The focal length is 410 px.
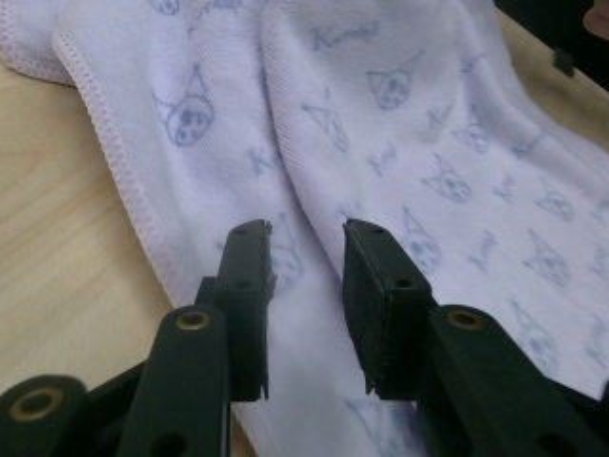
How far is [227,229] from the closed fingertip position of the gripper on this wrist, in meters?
0.023

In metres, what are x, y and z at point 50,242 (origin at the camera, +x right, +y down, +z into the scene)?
(-0.072, 0.004, 0.110)

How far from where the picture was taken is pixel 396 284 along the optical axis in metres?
0.078

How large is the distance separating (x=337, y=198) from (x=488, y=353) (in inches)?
3.01

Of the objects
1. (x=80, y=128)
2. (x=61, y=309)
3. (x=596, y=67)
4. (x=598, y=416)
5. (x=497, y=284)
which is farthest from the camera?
(x=596, y=67)

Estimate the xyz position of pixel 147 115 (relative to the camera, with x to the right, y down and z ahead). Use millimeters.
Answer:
(-46, -33, 118)

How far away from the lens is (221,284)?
0.077m

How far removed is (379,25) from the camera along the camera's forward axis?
187 millimetres

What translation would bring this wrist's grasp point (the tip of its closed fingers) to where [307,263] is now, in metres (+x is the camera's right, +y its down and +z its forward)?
(0.002, 0.003, 0.009)

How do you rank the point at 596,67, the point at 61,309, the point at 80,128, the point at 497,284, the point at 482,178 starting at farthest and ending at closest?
the point at 596,67 → the point at 482,178 → the point at 497,284 → the point at 80,128 → the point at 61,309

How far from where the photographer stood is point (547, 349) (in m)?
0.175

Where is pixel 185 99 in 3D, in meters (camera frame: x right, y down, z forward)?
(-0.040, -0.043, 0.135)

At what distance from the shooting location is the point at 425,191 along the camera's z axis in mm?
187

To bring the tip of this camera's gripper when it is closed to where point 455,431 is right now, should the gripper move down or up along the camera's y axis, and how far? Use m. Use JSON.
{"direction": "down", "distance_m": 0.025}

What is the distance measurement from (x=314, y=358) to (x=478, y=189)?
144 mm

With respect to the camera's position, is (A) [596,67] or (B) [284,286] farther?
(A) [596,67]

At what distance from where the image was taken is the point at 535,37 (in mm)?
415

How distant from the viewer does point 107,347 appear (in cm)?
10.3

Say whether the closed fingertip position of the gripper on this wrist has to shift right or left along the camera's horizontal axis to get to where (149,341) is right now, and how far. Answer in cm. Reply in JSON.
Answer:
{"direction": "left", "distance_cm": 4.1}

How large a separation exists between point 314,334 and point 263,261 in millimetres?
29

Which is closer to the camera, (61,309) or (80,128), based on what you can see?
(61,309)

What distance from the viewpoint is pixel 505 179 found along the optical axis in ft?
0.731

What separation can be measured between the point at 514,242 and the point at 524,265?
12 millimetres

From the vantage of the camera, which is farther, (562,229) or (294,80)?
(562,229)

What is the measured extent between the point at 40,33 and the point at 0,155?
4.3cm

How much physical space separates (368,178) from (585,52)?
382 mm

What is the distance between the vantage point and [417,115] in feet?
0.669
